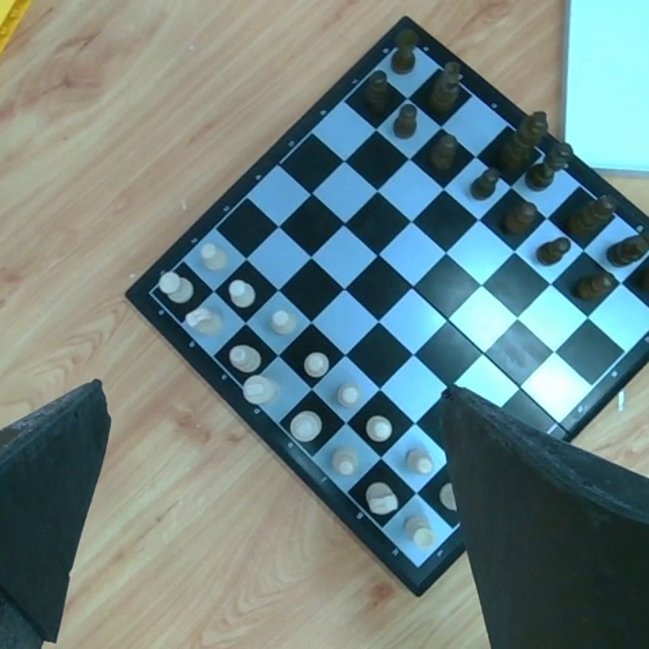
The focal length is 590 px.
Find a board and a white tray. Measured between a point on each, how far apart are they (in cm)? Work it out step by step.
Board: pixel (363, 242), depth ~ 39.8 cm
White tray: pixel (645, 43), depth ~ 41.0 cm
Difference across the image ~ 24.9 cm
Depth difference = 41.0 - 39.8 = 1.2 cm
Straight-line distance = sqrt(difference across the image**2 + depth difference**2) = sqrt(24.9**2 + 1.2**2) = 24.9 cm
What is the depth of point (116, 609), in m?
0.40
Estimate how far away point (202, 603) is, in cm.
39.5
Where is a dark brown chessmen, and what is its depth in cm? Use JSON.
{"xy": [625, 253], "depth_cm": 35.8}
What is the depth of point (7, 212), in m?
0.44
